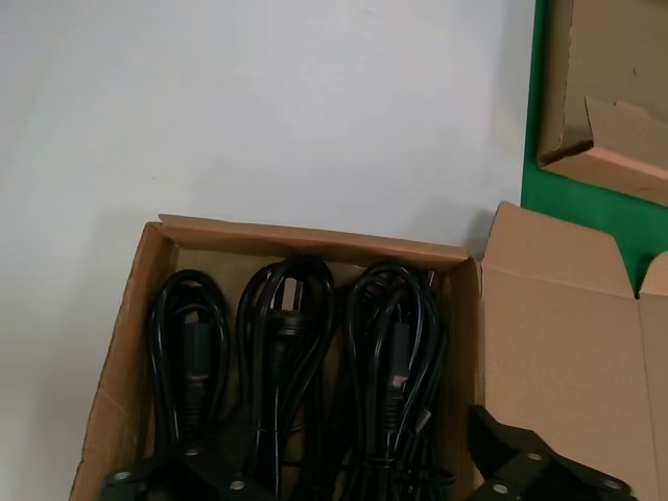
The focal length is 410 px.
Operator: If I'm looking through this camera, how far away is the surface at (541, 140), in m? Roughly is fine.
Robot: 0.32 m or so.
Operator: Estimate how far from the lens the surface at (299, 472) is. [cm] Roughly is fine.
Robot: Approximately 24 cm.
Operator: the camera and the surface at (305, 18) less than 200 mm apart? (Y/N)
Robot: N
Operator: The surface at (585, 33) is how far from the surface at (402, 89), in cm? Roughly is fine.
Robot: Around 20 cm, point to point.
